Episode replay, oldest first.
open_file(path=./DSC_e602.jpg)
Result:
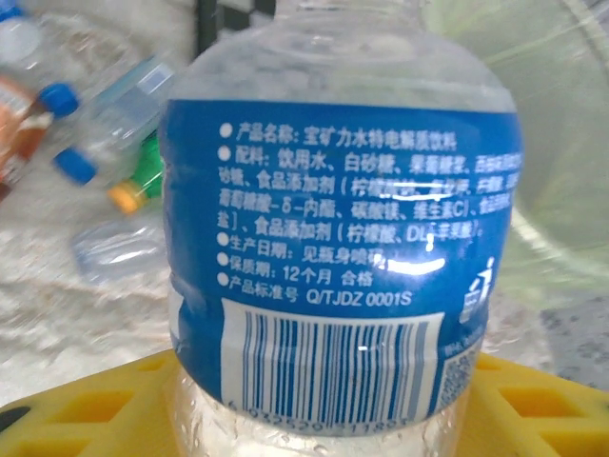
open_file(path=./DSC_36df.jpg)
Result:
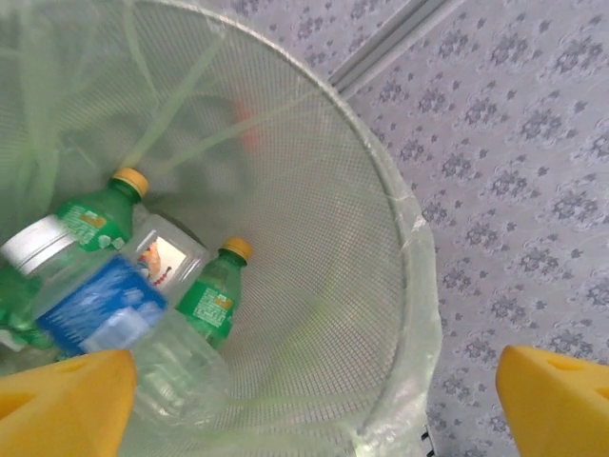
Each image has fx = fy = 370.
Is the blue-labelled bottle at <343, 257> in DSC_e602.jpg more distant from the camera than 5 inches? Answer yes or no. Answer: No.
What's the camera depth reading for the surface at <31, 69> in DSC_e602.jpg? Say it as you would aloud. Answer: Thirteen inches.
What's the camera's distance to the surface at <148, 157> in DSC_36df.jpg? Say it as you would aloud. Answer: Thirteen inches.
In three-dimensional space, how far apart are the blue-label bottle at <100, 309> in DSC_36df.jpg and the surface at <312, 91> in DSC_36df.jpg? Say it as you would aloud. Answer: Eight inches.
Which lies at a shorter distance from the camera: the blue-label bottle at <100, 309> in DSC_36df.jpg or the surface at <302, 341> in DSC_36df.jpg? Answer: The blue-label bottle at <100, 309> in DSC_36df.jpg.
